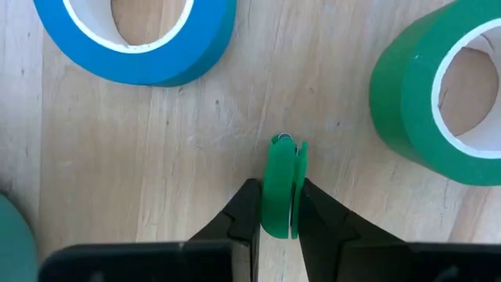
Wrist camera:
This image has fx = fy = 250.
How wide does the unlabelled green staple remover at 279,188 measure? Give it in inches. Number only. 0.6
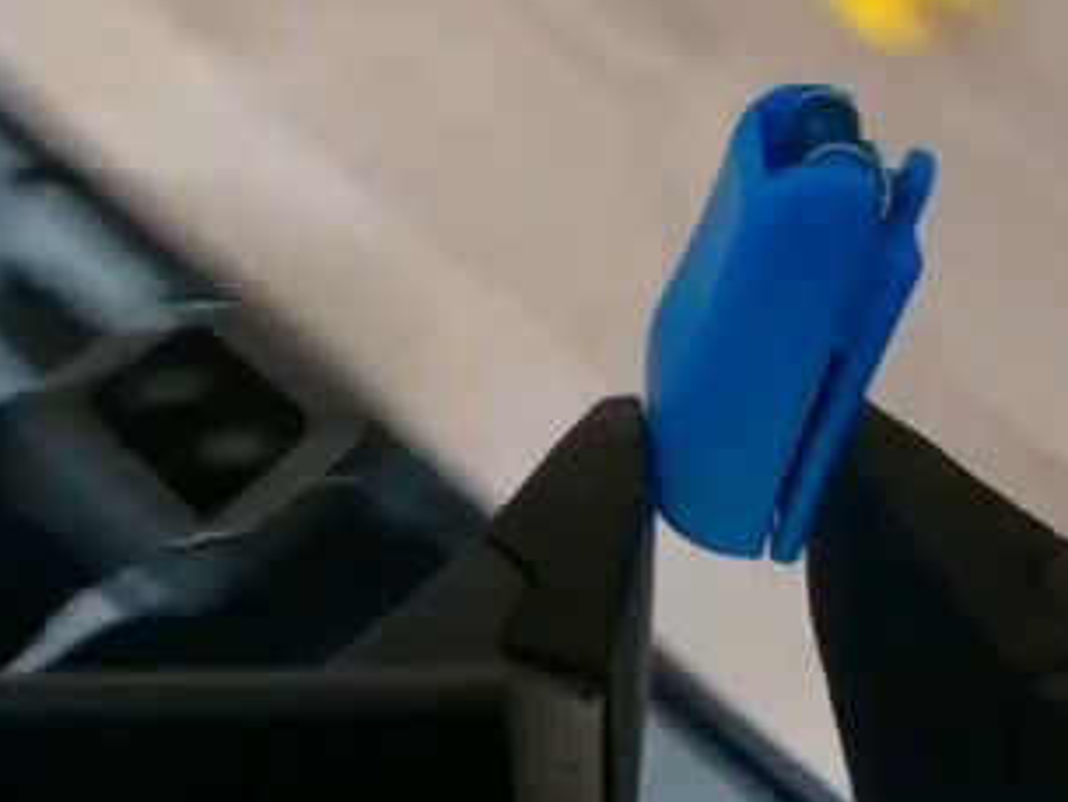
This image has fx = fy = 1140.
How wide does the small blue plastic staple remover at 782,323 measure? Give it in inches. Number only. 0.7
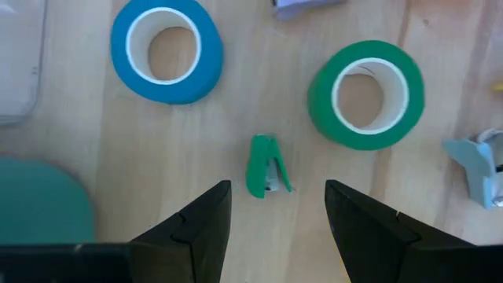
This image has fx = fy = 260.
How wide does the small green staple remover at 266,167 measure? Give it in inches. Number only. 0.9
